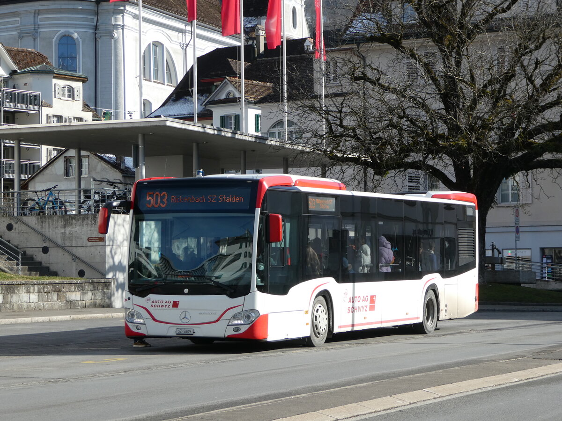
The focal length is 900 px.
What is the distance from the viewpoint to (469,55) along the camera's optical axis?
98.3 ft

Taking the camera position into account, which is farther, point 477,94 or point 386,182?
point 386,182

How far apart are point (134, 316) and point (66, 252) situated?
1742cm

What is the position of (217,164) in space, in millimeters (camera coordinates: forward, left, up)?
(42469, 3014, 2175)

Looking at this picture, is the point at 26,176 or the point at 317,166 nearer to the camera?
the point at 317,166

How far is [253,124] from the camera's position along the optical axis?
6391 cm

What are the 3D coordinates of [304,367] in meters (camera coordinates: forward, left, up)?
(12.05, -0.32, -2.11)

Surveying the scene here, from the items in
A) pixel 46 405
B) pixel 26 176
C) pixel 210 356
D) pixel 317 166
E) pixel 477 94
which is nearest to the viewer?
pixel 46 405

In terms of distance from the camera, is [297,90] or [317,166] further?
[297,90]

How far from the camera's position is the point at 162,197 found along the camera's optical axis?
14.6 metres

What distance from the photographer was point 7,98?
3100 inches

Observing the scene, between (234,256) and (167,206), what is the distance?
4.75ft

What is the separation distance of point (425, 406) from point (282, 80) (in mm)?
32916

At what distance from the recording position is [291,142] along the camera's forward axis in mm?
32219

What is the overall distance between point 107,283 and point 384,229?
14.3 metres

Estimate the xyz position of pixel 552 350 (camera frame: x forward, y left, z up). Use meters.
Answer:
(14.39, -4.34, -2.24)

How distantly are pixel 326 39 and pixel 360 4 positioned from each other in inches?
605

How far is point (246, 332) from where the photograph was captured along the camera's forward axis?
13.8 metres

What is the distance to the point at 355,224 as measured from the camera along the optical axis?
54.2 ft

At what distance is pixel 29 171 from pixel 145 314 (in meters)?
68.0

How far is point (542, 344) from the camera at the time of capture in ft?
51.4

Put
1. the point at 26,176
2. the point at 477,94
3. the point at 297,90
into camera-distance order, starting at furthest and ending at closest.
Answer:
the point at 26,176 → the point at 297,90 → the point at 477,94

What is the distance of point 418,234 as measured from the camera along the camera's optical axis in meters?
18.5
